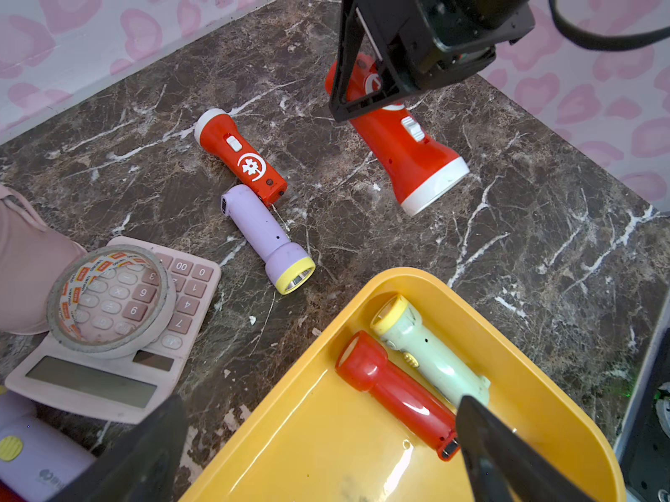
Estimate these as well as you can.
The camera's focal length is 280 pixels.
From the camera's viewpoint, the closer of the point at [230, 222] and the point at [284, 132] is the point at [230, 222].
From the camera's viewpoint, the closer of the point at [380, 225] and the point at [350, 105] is the point at [350, 105].
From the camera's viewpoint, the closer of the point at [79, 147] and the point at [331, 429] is the point at [331, 429].
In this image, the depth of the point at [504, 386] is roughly 28.3 cm.
